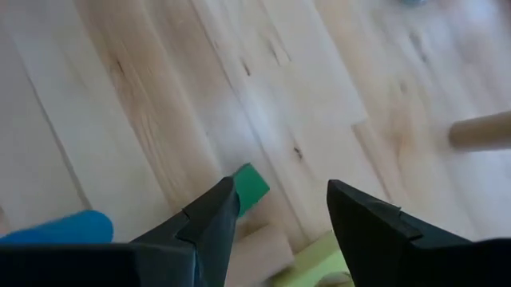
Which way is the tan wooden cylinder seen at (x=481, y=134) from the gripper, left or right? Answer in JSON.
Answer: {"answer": "right"}
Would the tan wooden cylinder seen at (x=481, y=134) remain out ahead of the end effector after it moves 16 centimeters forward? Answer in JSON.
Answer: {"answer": false}
